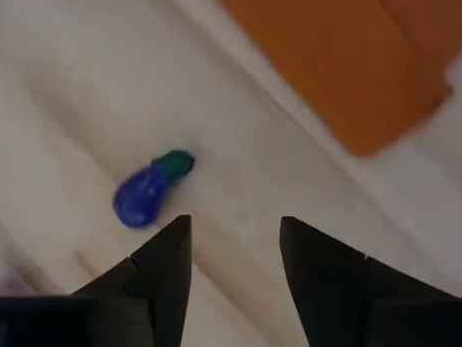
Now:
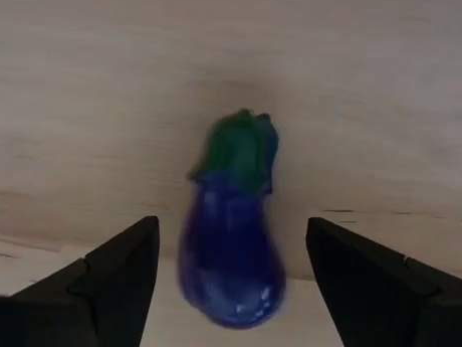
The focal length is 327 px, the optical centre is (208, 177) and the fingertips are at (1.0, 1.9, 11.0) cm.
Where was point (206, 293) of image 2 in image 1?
[122, 205]
